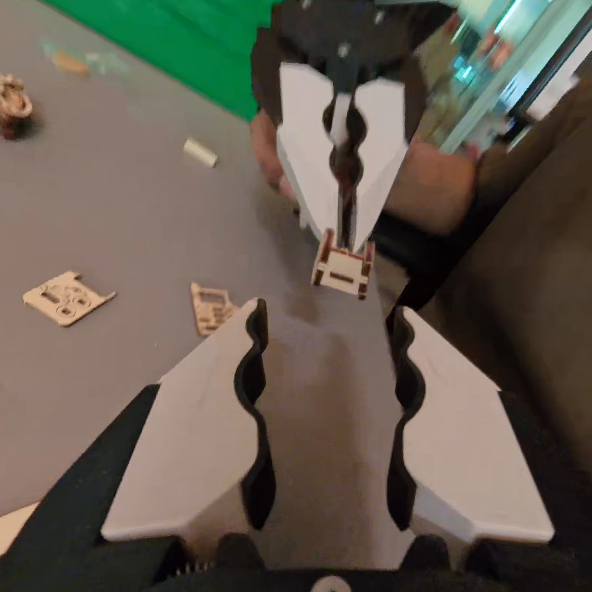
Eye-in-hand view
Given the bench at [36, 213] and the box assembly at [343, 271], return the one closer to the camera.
box assembly
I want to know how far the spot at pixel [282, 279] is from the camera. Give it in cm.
29
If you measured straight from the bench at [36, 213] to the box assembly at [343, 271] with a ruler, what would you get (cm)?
17
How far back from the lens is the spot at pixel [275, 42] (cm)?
21
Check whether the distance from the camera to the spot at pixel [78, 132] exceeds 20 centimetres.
yes
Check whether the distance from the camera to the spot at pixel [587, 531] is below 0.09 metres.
yes
